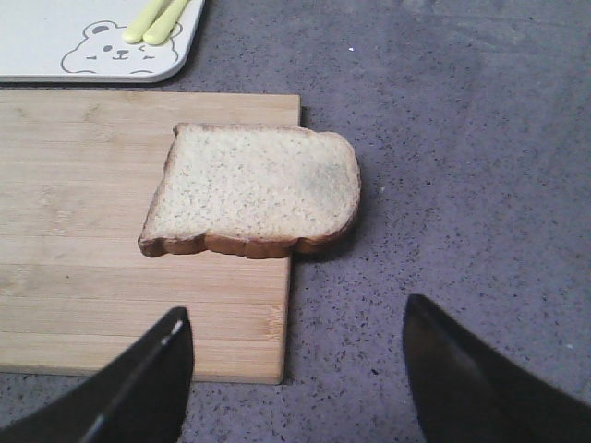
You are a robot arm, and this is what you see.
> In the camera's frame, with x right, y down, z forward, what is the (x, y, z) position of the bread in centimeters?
[-2.5, -1.3, 30.5]
